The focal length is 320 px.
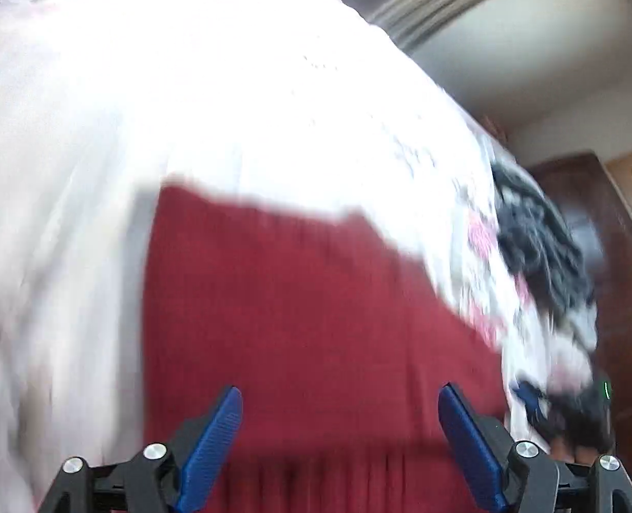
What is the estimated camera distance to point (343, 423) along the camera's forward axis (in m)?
0.204

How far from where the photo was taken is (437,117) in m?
0.838

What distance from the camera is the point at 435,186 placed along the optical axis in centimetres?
57.6

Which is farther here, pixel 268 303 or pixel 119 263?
pixel 268 303

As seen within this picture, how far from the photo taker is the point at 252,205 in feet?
0.840

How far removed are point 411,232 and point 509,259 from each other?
38.6 centimetres

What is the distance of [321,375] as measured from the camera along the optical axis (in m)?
0.214

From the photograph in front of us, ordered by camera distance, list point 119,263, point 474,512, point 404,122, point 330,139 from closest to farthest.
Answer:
point 119,263 → point 474,512 → point 330,139 → point 404,122

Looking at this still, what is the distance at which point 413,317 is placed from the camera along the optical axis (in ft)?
1.069

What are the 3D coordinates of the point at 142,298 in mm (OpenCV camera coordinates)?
(-104, 21, 170)

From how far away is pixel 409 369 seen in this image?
280 mm

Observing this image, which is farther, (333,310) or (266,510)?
(333,310)

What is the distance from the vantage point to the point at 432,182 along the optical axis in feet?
1.893

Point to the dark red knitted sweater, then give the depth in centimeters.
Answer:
[314,313], 23.8 centimeters

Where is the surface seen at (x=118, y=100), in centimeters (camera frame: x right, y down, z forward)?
(-17.4, -14.4, 21.5)

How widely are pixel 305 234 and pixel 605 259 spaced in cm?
143.1

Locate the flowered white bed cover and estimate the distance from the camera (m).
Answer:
(160,108), 0.246 m

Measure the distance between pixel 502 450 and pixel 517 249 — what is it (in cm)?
73.8

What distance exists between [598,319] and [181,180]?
4.621 ft
